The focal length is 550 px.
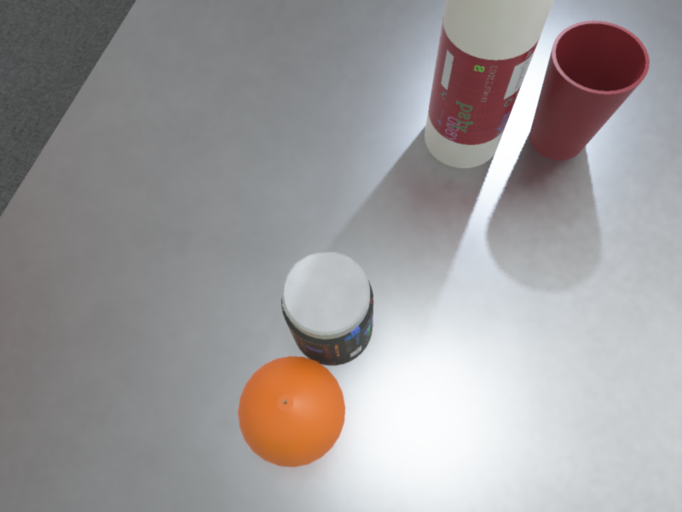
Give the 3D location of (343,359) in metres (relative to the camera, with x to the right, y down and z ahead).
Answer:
(0.002, 0.086, 0.458)

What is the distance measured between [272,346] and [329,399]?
0.102 meters

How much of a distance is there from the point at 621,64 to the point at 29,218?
0.574m

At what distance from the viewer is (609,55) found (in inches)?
19.27

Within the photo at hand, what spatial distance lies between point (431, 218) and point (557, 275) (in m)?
0.126

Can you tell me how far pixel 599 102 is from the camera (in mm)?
453

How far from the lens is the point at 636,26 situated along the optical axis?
61.3 cm

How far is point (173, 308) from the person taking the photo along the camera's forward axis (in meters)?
0.506

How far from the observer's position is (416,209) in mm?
536

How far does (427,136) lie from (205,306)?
0.271m

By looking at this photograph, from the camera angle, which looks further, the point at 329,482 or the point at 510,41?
the point at 329,482

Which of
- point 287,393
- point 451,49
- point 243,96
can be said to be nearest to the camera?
point 287,393

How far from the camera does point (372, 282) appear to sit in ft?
1.668

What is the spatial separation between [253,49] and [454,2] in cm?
29.6

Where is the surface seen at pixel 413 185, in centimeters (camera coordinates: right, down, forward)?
(7.1, -6.9, 54.6)

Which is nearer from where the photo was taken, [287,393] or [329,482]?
[287,393]

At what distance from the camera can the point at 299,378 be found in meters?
0.404

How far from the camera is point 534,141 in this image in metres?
0.548

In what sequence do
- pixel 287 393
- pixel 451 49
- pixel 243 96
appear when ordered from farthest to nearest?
pixel 243 96 > pixel 451 49 > pixel 287 393

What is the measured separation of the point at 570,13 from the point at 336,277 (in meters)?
0.448

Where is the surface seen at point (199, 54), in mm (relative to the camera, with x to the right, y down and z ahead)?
(-159, -228, 625)

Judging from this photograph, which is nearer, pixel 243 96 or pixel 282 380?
pixel 282 380

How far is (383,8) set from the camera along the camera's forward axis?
64.0 cm
